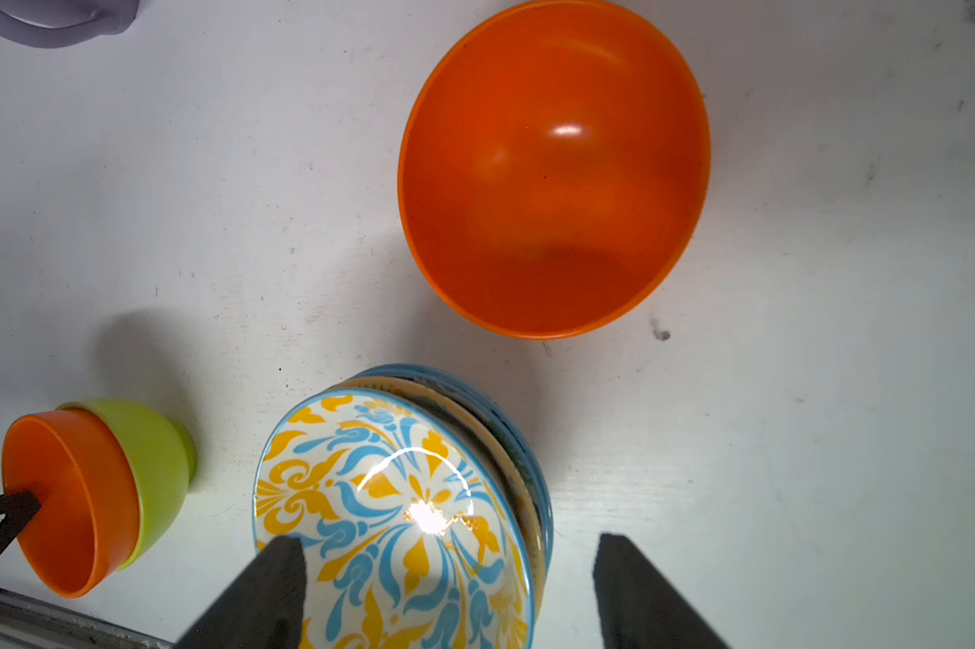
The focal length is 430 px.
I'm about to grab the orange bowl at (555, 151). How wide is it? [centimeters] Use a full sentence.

The true width of the orange bowl at (555, 151) is 11.1 cm.

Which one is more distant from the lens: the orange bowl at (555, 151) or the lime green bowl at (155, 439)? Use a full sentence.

Of the orange bowl at (555, 151) and the lime green bowl at (155, 439), the one with the larger depth is the lime green bowl.

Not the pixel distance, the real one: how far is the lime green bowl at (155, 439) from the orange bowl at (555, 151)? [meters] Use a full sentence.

A straight line from the lime green bowl at (155, 439) to the orange bowl at (555, 151) would be 0.304 m long.

